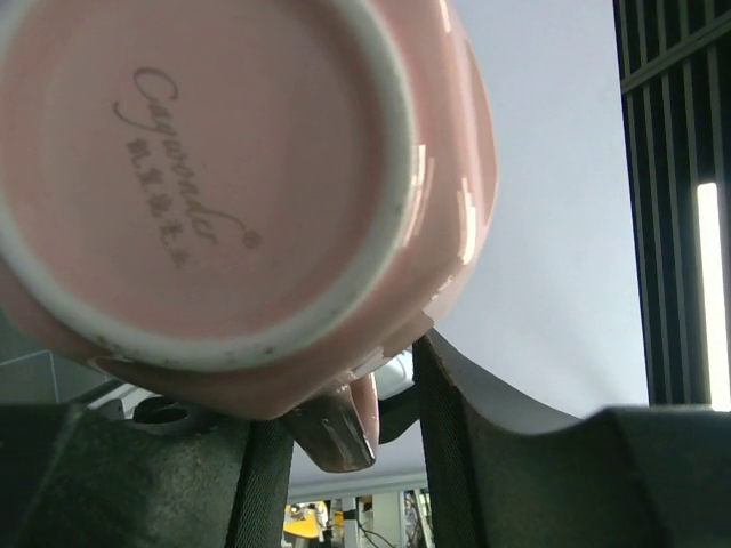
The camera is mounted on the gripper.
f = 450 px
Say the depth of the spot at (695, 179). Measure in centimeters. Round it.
212
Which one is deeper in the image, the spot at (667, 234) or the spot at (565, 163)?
spot at (667, 234)
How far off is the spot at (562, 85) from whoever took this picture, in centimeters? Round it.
82
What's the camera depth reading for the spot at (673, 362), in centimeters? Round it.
242
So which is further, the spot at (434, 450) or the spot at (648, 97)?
spot at (648, 97)
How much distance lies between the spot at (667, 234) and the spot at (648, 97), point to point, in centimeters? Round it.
72
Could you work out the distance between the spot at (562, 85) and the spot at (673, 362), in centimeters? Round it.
223
